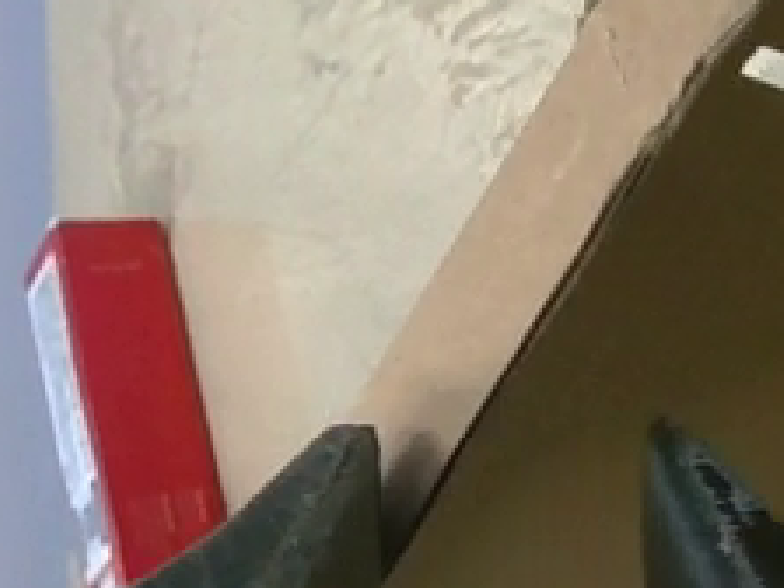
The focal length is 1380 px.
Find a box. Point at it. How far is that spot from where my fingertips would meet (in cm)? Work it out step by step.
Where the fingertips would meet: pixel (508, 456), depth ≈ 14.9 cm
Box: pixel (131, 435), depth ≈ 48.1 cm
Forward = object depth - fingertip depth = 48.1 - 14.9 = 33.2 cm
Right of the fingertips ≈ -13.5 cm
Down from the fingertips ≈ 3.3 cm
Straight-line distance = √(forward² + right² + down²) = √(33.2² + (-13.5)² + 3.3²) = 36.0 cm
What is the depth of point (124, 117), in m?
0.567
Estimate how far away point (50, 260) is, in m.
0.508
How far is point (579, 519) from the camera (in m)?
0.178
